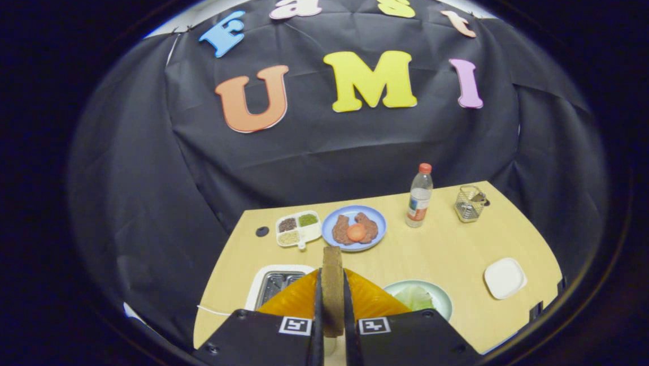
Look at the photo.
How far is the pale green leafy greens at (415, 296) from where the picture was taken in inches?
11.5 inches
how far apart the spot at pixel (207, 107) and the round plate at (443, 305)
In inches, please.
43.9 inches
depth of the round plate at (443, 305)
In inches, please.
9.5 inches
